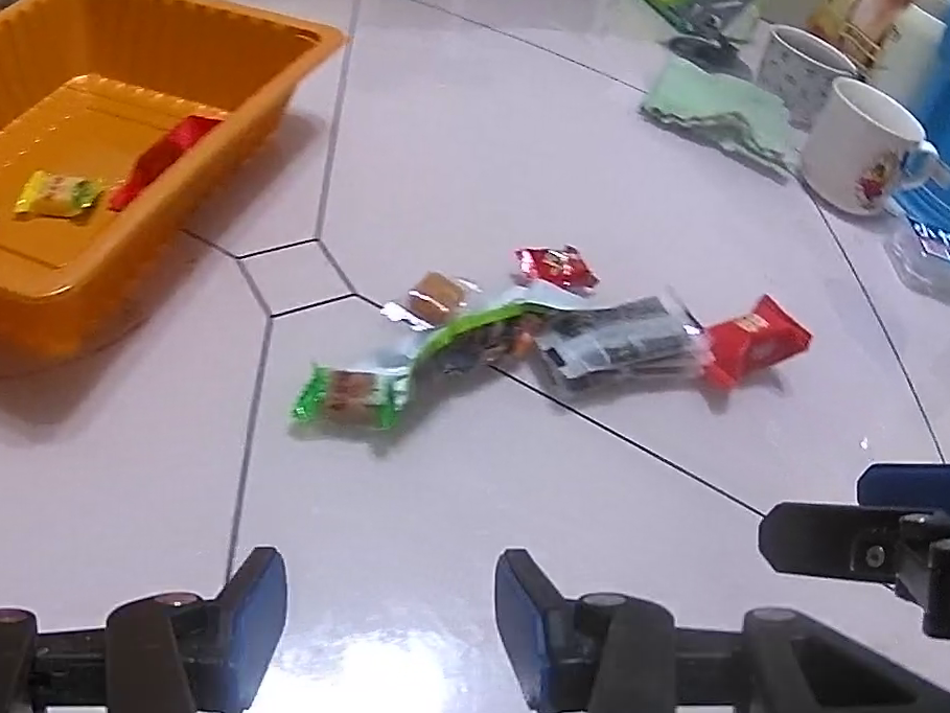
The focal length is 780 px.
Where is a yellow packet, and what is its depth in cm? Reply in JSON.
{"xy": [56, 196], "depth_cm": 37.8}
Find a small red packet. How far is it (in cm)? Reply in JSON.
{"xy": [555, 267], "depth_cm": 39.7}
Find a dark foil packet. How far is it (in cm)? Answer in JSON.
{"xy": [623, 346], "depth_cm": 35.2}
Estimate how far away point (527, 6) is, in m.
0.692
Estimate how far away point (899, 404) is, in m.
0.399
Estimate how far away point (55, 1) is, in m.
0.445
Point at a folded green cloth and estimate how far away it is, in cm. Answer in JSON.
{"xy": [722, 106], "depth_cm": 56.1}
